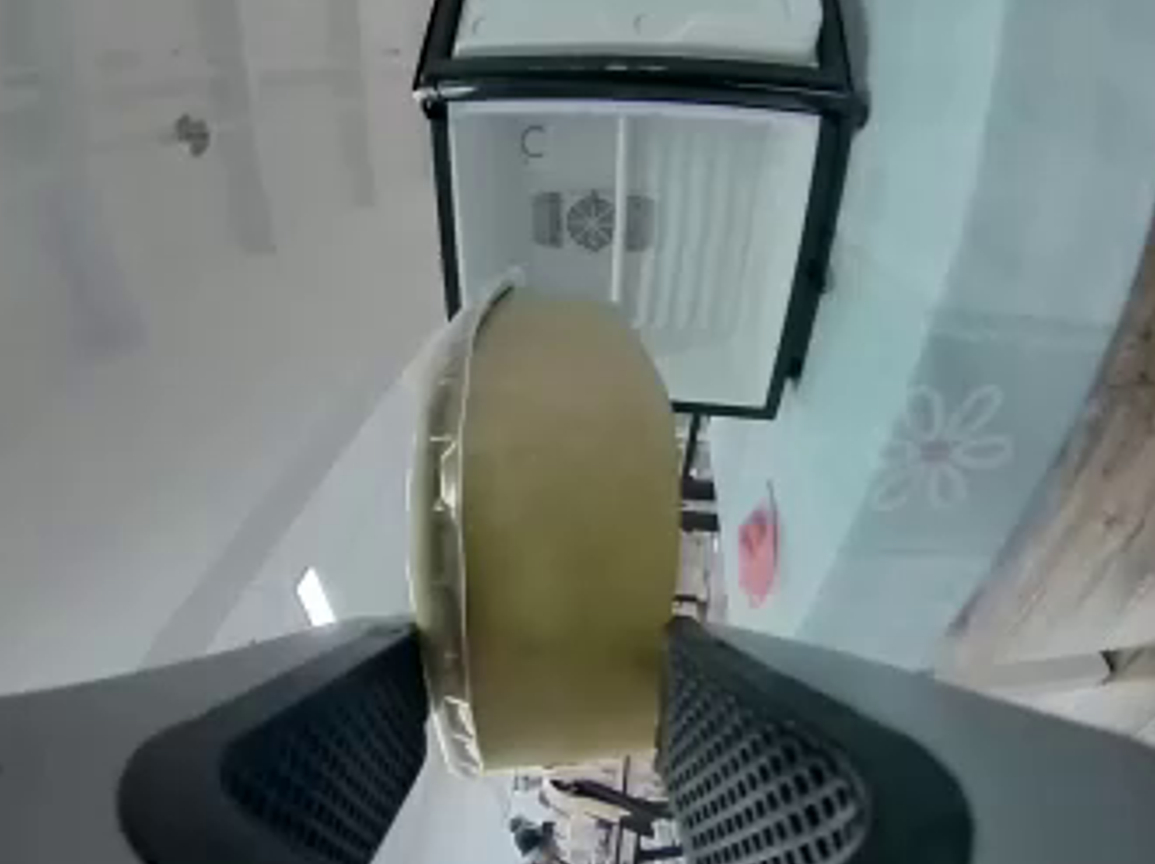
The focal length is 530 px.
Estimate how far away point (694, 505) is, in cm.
159.3
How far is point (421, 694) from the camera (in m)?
0.101
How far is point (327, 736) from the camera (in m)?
0.071
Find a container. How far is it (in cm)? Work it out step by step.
Position in the image: (551, 515)
Edges: (411, 529), (677, 529)
Size in pixels = 677 − 411 = 266 px
Actual size ≈ 5.0 cm
Depth = focal length × actual size / size in pixels = 530 × 5.0 / 266 = 10.0 cm
